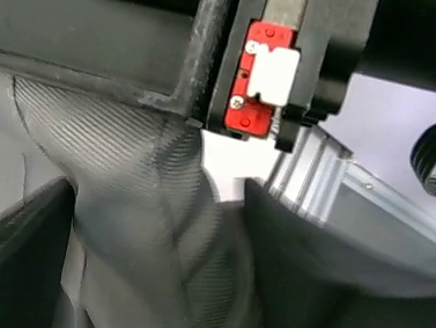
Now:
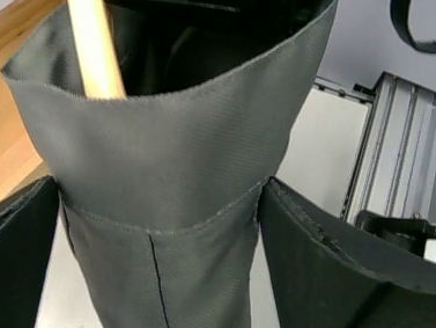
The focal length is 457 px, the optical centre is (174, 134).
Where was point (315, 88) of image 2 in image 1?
hidden
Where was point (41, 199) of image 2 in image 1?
on the gripper
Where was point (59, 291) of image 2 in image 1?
out of view
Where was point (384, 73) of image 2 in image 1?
hidden
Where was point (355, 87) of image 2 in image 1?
hidden
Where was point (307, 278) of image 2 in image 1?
on the gripper
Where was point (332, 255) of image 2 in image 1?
on the gripper
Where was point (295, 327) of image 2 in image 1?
on the gripper
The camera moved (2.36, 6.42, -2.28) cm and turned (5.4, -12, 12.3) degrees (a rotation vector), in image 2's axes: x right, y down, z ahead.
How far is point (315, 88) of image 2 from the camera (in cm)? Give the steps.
Same point in image 1: hidden, so can't triangulate
Estimated depth ≈ 65.0 cm
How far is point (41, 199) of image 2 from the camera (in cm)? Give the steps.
Same point in image 1: it moves with the camera, so can't triangulate
Estimated depth ≈ 12.8 cm
